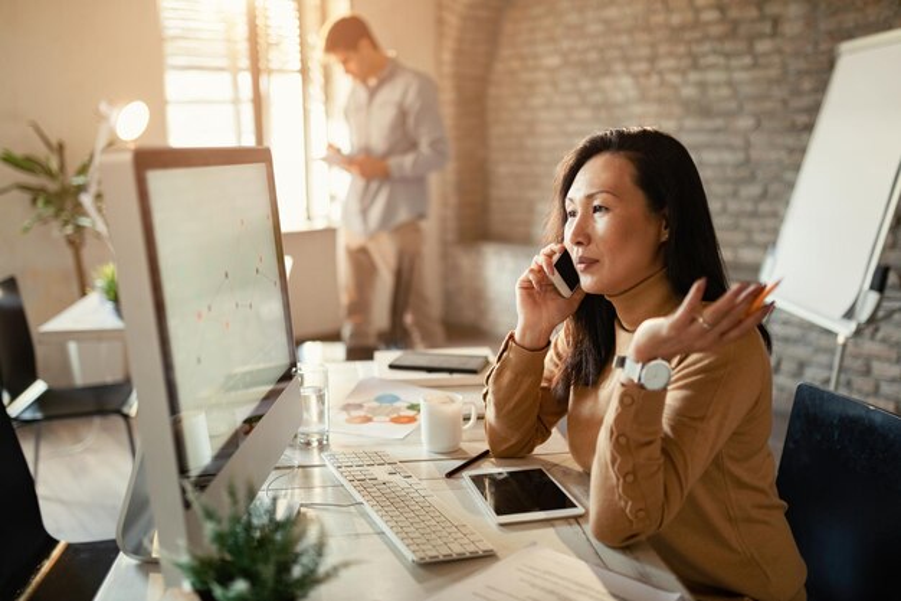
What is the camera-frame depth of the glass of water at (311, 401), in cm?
154.8
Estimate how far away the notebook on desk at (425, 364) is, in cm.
197.2
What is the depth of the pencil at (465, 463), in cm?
142.5
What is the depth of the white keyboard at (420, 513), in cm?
121.1
